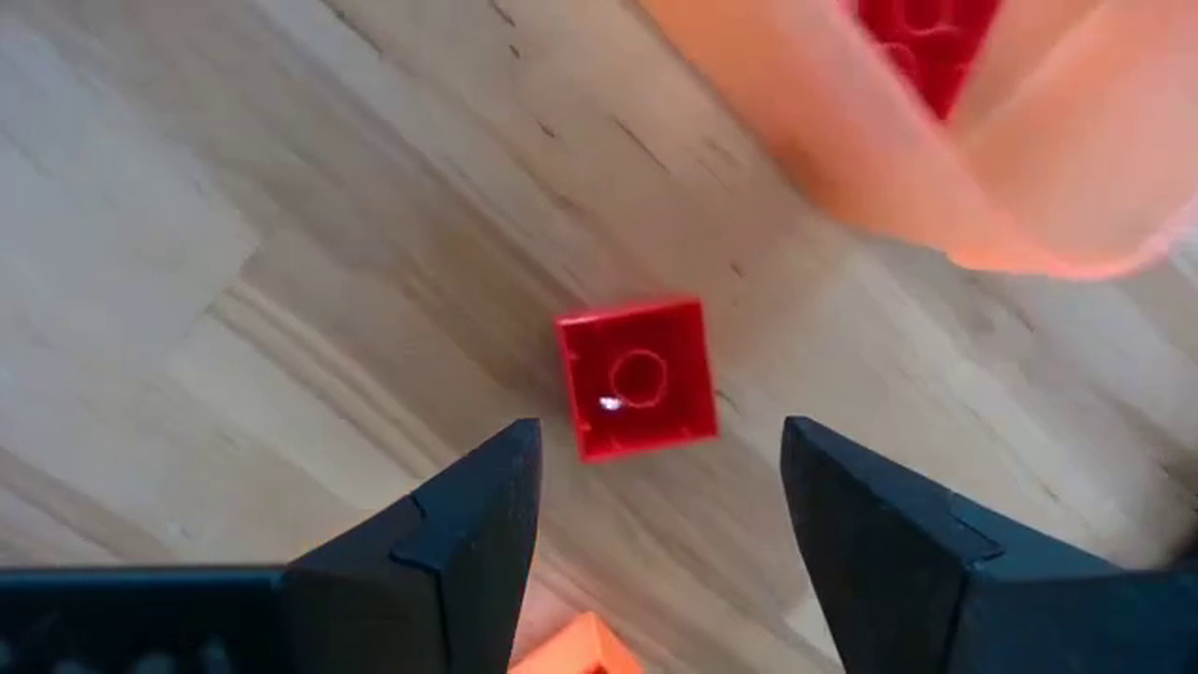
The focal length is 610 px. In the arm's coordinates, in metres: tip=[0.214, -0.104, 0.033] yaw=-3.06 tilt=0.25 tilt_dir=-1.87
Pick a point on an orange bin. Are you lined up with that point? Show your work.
Orange bin: pixel (1045, 186)
Going straight down, the gripper lands at: (645, 405)
Error right in the picture ≈ 0.114 m
Error up in the picture ≈ 0.053 m
Picture right, in the arm's axes = (cos(yaw), sin(yaw)) = (cos(-3.06), sin(-3.06)) = (-0.997, -0.082)
Picture up, in the arm's axes = (-sin(yaw), cos(yaw)) = (0.082, -0.997)
Move = error right * picture right + error up * picture up = 0.114 * (-0.997, -0.082) + 0.053 * (0.082, -0.997) = (-0.109, -0.062) m
New position = tip + move = (0.214, -0.104) + (-0.109, -0.062) = (0.105, -0.166) m
Length of the move = sqrt((-0.109)^2 + (-0.062)^2) = 0.125 m
Lined up (within 0.02 m)? 0.125 >= 0.02, so no
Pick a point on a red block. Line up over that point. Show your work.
Red block: pixel (633, 347)
Going straight down, the gripper lands at: (645, 405)
Error right in the picture ≈ -0.003 m
Error up in the picture ≈ 0.013 m
Picture right, in the arm's axes = (cos(yaw), sin(yaw)) = (cos(-3.06), sin(-3.06)) = (-0.997, -0.082)
Picture up, in the arm's axes = (-sin(yaw), cos(yaw)) = (0.082, -0.997)
Move = error right * picture right + error up * picture up = -0.003 * (-0.997, -0.082) + 0.013 * (0.082, -0.997) = (0.004, -0.013) m
New position = tip + move = (0.214, -0.104) + (0.004, -0.013) = (0.218, -0.117) m
Length of the move = sqrt(0.004^2 + (-0.013)^2) = 0.014 m
Lined up before the move (within 0.02 m)? 0.014 < 0.02, so yes
